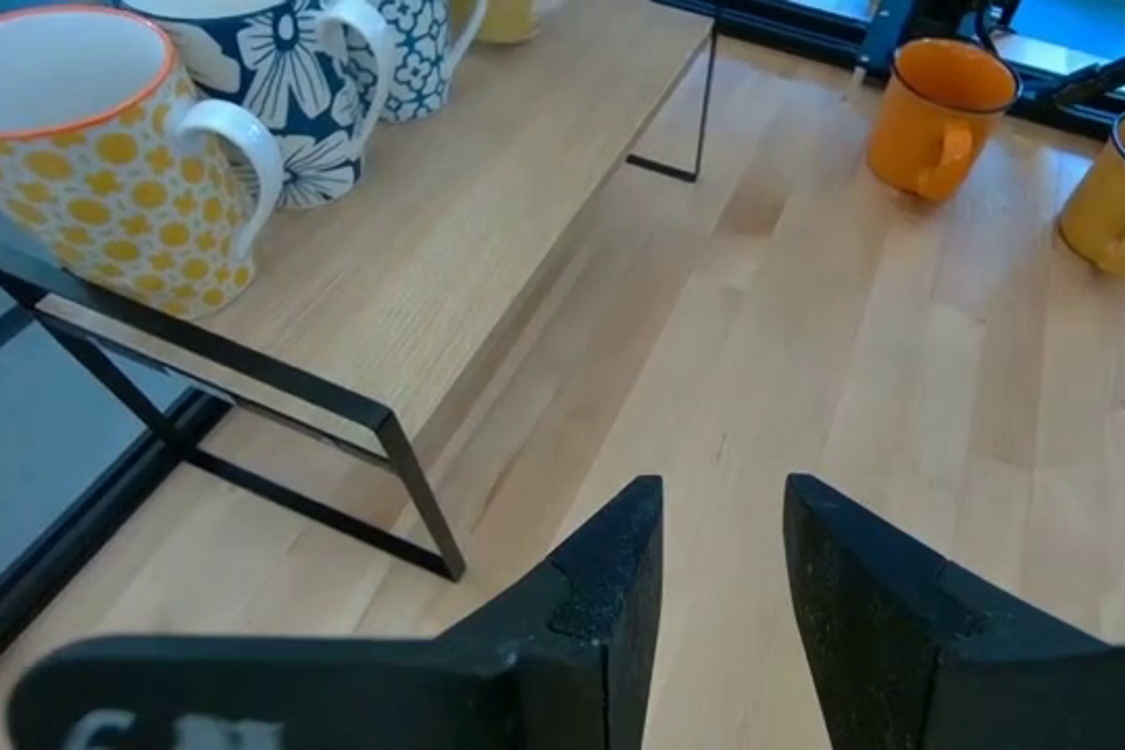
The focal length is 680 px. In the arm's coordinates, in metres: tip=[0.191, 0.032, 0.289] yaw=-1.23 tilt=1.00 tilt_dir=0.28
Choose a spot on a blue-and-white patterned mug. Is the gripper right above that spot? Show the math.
Blue-and-white patterned mug: at (265, 53)
Spot straight below the gripper: below the image
Offset right in the image: about -0.175 m
Offset up in the image: about 0.232 m
Image right, in the arm's axes = (cos(yaw), sin(yaw)) = (cos(-1.23), sin(-1.23)) = (0.334, -0.942)
Image up, in the arm's axes = (-sin(yaw), cos(yaw)) = (0.942, 0.334)
Move = offset right * image right + offset up * image up = -0.175 * (0.334, -0.942) + 0.232 * (0.942, 0.334) = (0.160, 0.242) m
New position = tip + move = (0.191, 0.032) + (0.160, 0.242) = (0.351, 0.274) m
Length of the move = sqrt(0.160^2 + 0.242^2) = 0.290 m
Lined up (within 0.02 m)? 0.290 >= 0.02, so no
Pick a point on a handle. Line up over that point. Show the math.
Handle: at (219, 117)
Spot straight below the gripper: below the image
Offset right in the image: about -0.171 m
Offset up in the image: about 0.178 m
Image right, in the arm's axes = (cos(yaw), sin(yaw)) = (cos(-1.23), sin(-1.23)) = (0.334, -0.942)
Image up, in the arm's axes = (-sin(yaw), cos(yaw)) = (0.942, 0.334)
Move = offset right * image right + offset up * image up = -0.171 * (0.334, -0.942) + 0.178 * (0.942, 0.334) = (0.111, 0.221) m
New position = tip + move = (0.191, 0.032) + (0.111, 0.221) = (0.302, 0.253) m
Length of the move = sqrt(0.111^2 + 0.221^2) = 0.247 m
Lined up already (within 0.02 m)? 0.247 >= 0.02, so no
